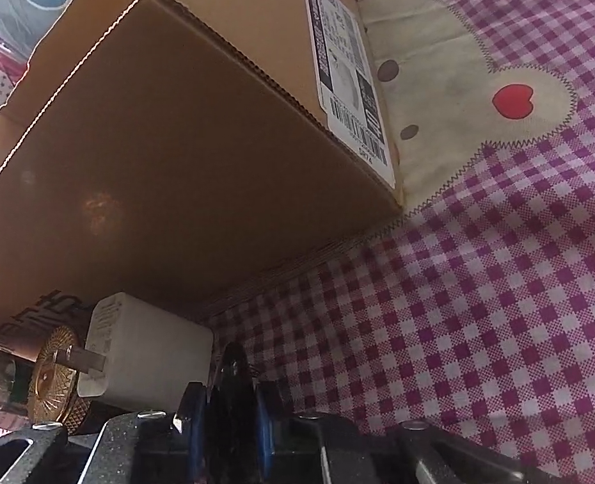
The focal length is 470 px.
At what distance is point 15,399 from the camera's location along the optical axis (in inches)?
8.45

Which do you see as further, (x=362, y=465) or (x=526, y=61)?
(x=526, y=61)

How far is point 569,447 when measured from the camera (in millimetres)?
95

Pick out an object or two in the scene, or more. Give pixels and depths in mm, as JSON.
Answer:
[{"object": "box", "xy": [171, 130], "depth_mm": 122}, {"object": "purple checked cloth", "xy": [555, 322], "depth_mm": 111}]

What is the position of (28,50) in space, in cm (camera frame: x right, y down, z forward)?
(-96.7, -73.8, 147.6)

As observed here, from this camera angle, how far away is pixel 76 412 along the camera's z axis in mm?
183

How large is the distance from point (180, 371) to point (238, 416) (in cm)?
6.0

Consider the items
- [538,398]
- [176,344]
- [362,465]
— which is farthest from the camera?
[176,344]

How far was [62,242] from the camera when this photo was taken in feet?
0.540

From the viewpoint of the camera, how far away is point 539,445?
0.328 ft

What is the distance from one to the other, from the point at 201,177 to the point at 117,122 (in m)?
0.031

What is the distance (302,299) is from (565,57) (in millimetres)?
131

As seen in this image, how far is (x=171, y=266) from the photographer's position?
0.597ft

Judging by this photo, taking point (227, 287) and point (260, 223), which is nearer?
point (260, 223)

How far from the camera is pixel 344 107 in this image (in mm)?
146

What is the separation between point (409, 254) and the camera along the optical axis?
15.2 centimetres

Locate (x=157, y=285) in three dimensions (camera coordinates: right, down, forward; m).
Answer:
(-0.059, 0.018, 0.197)

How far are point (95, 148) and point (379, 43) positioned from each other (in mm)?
145
